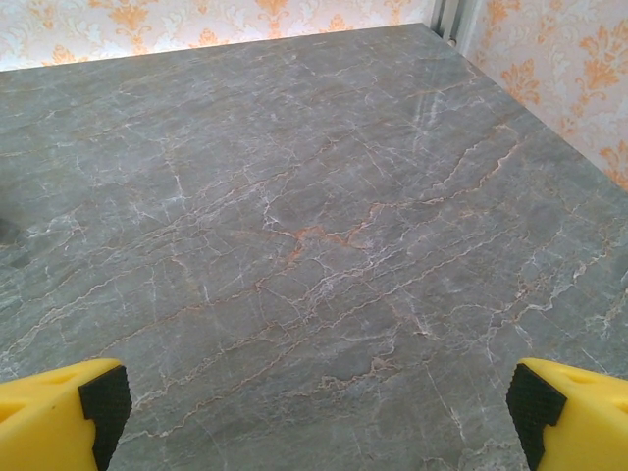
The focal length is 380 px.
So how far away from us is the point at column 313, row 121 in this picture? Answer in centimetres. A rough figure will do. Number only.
29

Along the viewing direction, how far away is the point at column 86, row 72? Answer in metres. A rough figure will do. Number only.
0.34

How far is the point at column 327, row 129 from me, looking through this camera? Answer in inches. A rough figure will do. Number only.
11

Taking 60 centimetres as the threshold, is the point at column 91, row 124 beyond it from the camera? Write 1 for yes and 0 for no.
0

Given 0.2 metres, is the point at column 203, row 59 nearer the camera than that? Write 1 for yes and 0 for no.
0

